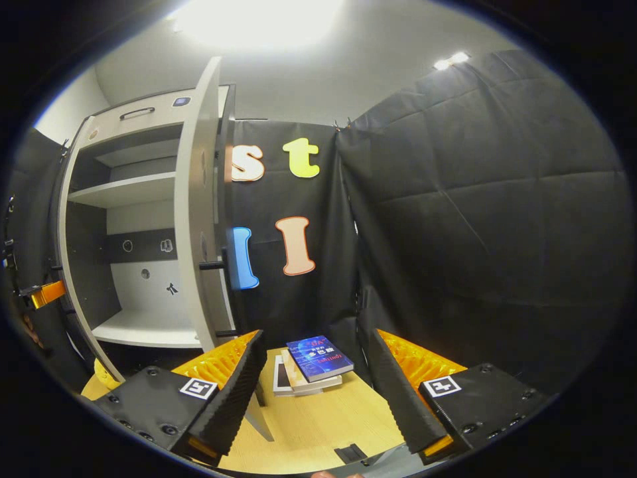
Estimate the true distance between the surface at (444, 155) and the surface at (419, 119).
It comes to 21.3 centimeters.
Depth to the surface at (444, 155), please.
It's about 54.8 centimeters away.
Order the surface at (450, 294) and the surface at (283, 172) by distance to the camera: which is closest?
Looks like the surface at (450, 294).
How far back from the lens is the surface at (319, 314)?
109.6 centimeters, roughly.
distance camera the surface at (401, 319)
I'd say 83.5 centimeters.
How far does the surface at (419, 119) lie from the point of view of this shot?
The depth is 60.9 centimeters.
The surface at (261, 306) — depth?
The surface at (261, 306) sits about 96.4 centimeters away.
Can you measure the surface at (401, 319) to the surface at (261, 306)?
About 66.3 centimeters, straight-line.
